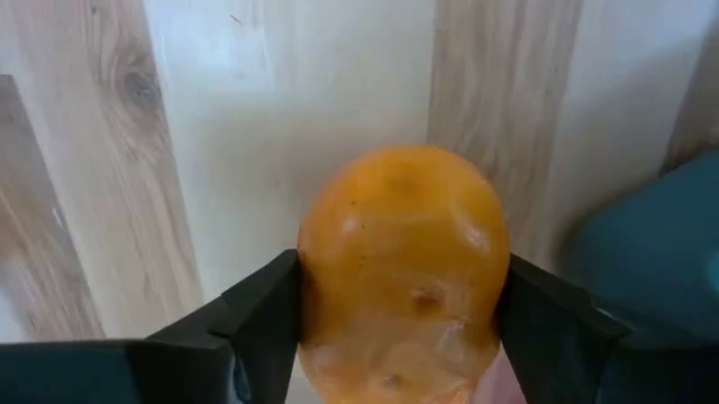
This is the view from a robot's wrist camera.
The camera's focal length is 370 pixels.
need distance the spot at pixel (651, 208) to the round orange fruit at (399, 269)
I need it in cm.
9.3 cm

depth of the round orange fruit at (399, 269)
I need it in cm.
8.3 cm

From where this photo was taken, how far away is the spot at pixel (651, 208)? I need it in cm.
11.7 cm

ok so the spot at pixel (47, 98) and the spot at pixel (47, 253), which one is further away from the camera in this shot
the spot at pixel (47, 253)

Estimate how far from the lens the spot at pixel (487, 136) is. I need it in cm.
12.9 cm

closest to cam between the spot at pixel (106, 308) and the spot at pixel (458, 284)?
the spot at pixel (458, 284)

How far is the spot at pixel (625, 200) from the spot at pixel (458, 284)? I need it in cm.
9.1 cm

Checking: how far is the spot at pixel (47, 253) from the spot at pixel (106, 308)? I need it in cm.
3.0 cm

